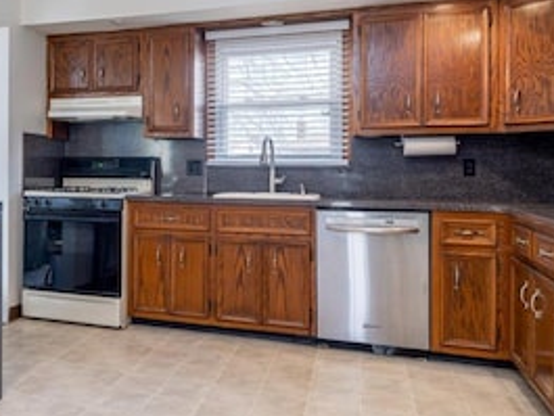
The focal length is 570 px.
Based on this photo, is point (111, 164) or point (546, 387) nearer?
point (546, 387)

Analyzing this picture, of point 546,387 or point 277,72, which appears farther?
point 277,72

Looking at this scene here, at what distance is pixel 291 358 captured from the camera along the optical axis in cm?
352

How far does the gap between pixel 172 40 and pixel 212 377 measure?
2328 millimetres

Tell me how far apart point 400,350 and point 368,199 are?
99cm

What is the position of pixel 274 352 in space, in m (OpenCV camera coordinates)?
(-0.05, 0.87, 3.62)

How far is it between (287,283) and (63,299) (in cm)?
155

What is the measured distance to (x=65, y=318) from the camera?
12.6ft

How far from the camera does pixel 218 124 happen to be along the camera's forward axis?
423 cm

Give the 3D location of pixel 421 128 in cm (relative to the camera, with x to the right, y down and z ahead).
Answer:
(84, -51, 385)

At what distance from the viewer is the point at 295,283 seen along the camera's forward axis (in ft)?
12.2

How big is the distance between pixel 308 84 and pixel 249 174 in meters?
0.76

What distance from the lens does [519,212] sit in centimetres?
329

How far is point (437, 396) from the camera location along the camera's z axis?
313cm

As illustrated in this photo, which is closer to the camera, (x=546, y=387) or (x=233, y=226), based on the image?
(x=546, y=387)

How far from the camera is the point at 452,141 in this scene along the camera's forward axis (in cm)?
395

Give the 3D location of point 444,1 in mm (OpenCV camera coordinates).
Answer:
(968, -1278, 3769)

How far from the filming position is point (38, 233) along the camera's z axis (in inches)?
151

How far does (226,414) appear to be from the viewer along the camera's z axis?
2.67 meters

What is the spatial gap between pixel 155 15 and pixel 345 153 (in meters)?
1.62

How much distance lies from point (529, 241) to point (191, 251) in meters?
1.88
